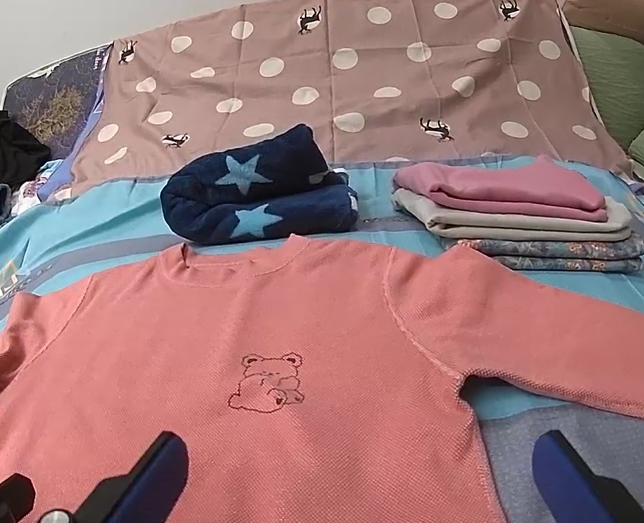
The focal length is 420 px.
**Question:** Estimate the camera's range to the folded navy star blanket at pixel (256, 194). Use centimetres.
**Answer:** 47.1 centimetres.

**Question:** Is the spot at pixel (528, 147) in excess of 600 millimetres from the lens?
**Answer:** Yes.

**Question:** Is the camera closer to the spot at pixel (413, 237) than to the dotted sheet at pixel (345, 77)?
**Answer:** Yes.

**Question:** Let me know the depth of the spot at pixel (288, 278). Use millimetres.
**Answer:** 362 millimetres.

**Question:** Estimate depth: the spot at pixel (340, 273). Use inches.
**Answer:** 14.1 inches.

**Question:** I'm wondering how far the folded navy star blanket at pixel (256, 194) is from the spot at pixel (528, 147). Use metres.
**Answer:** 0.692 metres.

